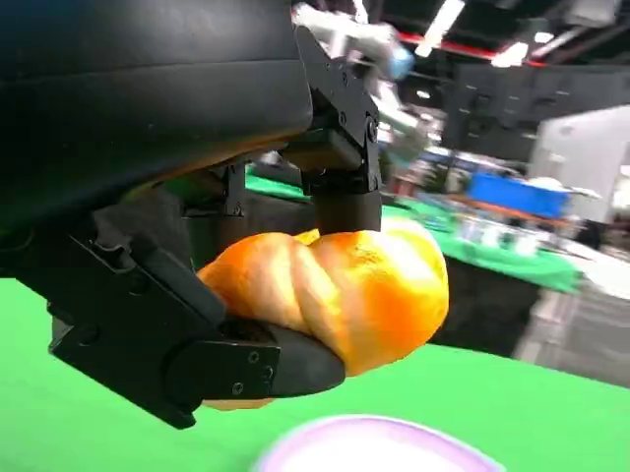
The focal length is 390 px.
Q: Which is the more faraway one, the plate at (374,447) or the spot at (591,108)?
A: The spot at (591,108) is the farther one.
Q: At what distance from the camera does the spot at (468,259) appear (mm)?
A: 922 mm or so.
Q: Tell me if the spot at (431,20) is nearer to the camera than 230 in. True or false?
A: True.
